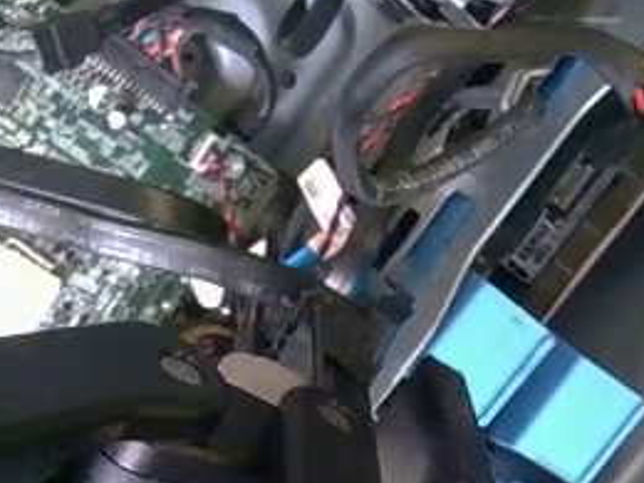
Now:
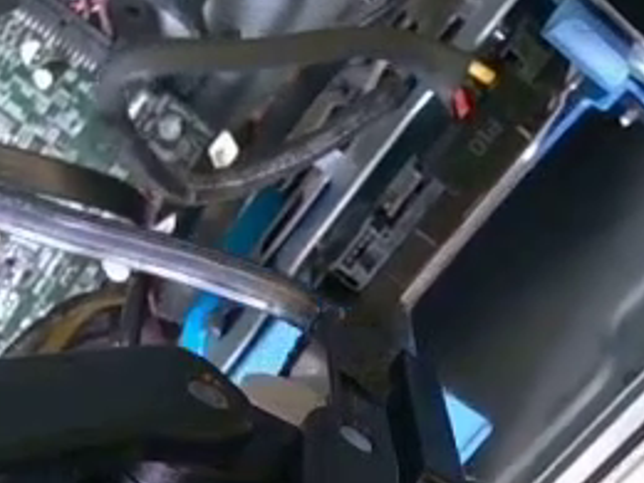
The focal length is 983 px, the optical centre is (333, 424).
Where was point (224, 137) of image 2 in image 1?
[314, 167]
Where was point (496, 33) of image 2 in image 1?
out of view
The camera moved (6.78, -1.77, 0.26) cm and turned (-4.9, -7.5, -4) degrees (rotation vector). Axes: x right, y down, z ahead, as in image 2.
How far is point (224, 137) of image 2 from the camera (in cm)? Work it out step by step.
Same point in image 1: (314, 167)
Lens distortion: small
With the camera's turn undone = (314, 167) rotated by (4.9, 7.5, 4) degrees = (466, 76)
Disparity in x = 466 - 224 = 242 px
Pixels from centre = 466 - 333 = 133 px
Depth = (focal length · move right - pixels from centre · move ahead) / disparity = (983 · 6.78 - 133 · 0.26) / 242 = (6664.74 - 34.58) / 242 = 6630.16 / 242 = 27.4 cm
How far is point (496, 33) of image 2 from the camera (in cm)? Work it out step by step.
Same point in image 1: out of view, so can't triangulate
Estimated depth ≈ 17.7 cm
